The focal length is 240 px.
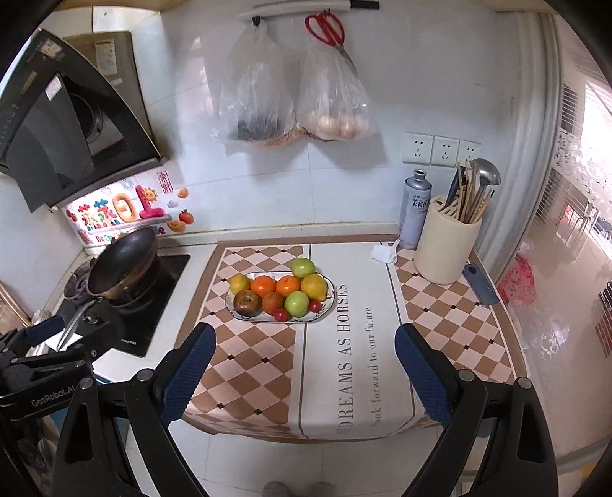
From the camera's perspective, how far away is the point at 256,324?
0.55m

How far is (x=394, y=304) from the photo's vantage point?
0.55 m

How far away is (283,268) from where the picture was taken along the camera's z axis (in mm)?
683

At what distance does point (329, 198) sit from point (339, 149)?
0.16 m

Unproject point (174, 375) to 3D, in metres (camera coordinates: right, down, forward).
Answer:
(-0.051, 0.046, 0.075)

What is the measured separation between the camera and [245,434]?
551 millimetres

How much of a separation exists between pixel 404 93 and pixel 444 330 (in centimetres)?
59.3

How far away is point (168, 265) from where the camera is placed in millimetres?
741

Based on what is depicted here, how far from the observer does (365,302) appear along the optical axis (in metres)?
0.57

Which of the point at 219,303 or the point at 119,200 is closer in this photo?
the point at 219,303

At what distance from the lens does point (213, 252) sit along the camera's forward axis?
769 mm

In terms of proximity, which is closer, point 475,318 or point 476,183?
point 476,183

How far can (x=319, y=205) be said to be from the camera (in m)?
0.71

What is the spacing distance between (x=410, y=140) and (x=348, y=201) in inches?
10.44

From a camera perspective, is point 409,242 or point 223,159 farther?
point 409,242

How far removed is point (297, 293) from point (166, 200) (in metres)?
0.56

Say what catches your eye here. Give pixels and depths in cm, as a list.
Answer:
- utensil holder (446, 250): 50.6 cm
- checkered mat (264, 344): 50.8 cm
- fruit plate (329, 302): 55.4 cm
- wok (122, 266): 65.4 cm

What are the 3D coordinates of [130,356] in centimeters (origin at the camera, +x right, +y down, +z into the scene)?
(-48.2, 26.8, 48.2)
